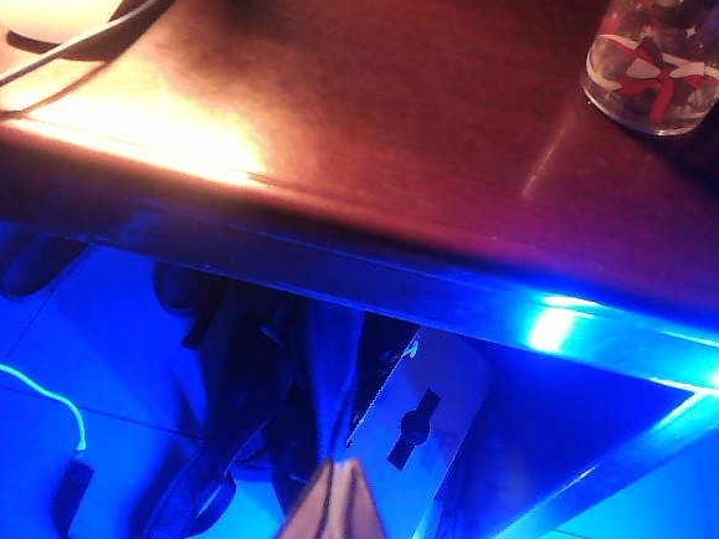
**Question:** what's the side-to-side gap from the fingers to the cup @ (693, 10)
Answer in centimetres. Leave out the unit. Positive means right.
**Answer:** +14

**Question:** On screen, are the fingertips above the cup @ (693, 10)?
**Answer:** no

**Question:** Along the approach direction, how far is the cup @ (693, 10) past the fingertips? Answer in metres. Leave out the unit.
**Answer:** 0.21

